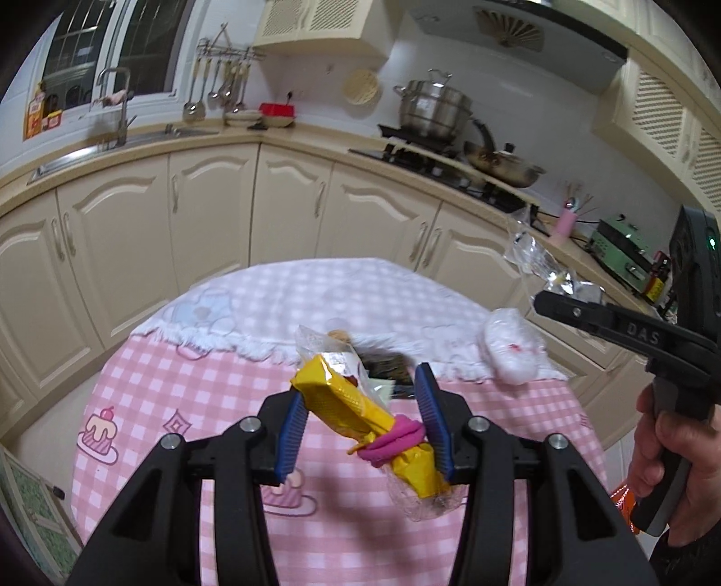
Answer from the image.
How far away from the viewer does the spot at 262,182 sit? Answer in mm.
=> 1088
From where the camera stands, is the spot at 431,524 or the spot at 508,399 closer?
=> spot at 431,524
Is the spot at 421,524 set back farther from the camera than the spot at 458,182? (yes/no)
=> no
Need depth of the spot at 393,445 from the camera. Answer in mm.
=> 89
